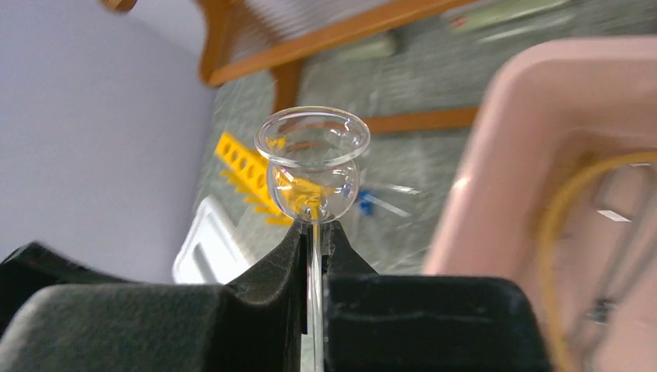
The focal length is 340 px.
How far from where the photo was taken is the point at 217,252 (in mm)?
654

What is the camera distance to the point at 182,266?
739 millimetres

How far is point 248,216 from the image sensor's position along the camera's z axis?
0.629 meters

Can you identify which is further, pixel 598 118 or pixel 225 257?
pixel 225 257

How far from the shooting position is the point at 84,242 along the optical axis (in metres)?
0.668

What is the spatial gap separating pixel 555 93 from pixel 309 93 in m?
0.415

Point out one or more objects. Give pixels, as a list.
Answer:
- clear glass funnel tube (313, 158)

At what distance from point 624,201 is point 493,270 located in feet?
0.398

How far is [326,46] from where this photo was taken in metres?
0.321

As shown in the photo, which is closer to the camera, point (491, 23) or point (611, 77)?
point (611, 77)

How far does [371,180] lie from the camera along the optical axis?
17.70 inches

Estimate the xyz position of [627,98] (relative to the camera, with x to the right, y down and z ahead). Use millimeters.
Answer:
(178, -52, 202)

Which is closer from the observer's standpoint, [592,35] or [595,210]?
[595,210]

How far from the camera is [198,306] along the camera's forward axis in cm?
3.2

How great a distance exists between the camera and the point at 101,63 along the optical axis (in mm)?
681

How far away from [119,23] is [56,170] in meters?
0.330

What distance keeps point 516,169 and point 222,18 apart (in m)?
0.449

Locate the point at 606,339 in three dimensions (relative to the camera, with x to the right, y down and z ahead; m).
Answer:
(0.211, 0.120, 0.258)
